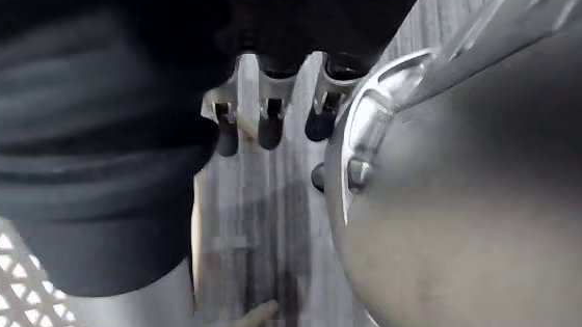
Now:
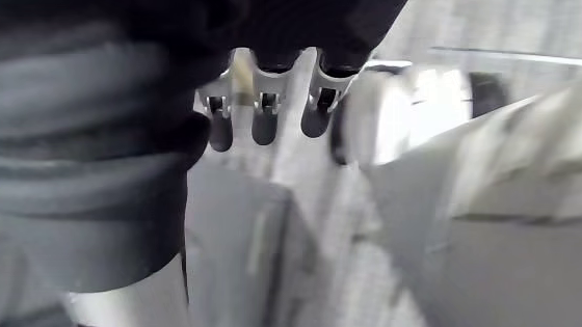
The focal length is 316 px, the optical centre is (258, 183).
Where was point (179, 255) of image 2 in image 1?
on the gripper
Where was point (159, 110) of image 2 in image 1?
on the gripper
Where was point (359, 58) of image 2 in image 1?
on the gripper
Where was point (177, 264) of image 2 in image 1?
on the gripper
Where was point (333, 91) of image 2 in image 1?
on the gripper
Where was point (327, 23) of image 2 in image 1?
on the gripper
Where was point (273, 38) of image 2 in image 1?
on the gripper
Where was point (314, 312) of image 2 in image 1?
out of view
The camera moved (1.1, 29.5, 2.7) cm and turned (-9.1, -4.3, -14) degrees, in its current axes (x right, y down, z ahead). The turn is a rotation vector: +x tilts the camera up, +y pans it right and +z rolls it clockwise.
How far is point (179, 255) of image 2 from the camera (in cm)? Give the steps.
Match in image 1: it moves with the camera, so can't triangulate
Estimated depth ≈ 6.9 cm
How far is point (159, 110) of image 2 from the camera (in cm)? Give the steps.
Match in image 1: it moves with the camera, so can't triangulate
Estimated depth ≈ 5.2 cm
